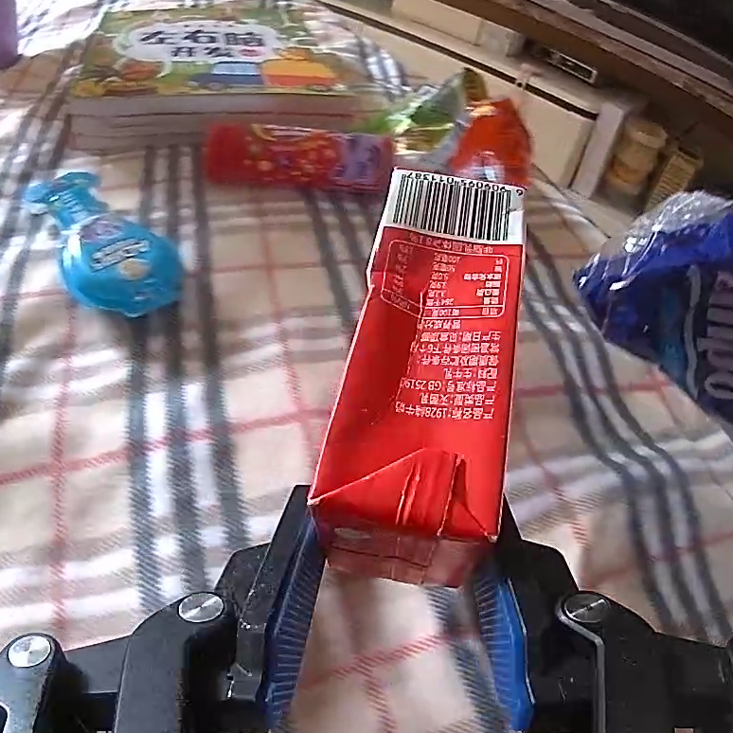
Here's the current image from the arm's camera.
Is the claim 'the blue pouch is not on the left side of the photo' correct?

No

Which is horizontally closer to the left edge of the image, the red candy tube or the blue pouch?

The blue pouch

If the image were spun half a turn in its own plane, would the green wrapper lie to the right or left of the red candy tube?

Left

